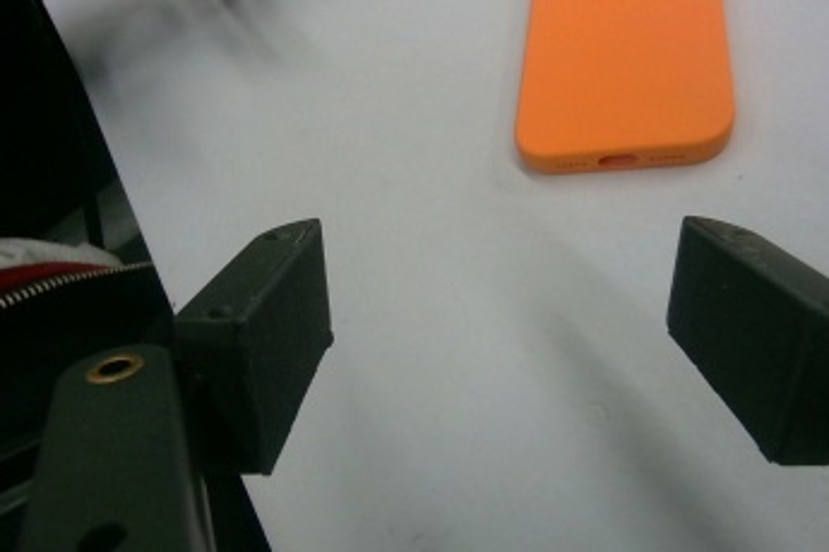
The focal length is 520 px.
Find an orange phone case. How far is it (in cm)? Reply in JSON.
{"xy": [623, 106], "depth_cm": 18.1}
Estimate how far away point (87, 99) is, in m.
0.342
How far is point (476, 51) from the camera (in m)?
0.238
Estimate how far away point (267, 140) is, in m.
0.255
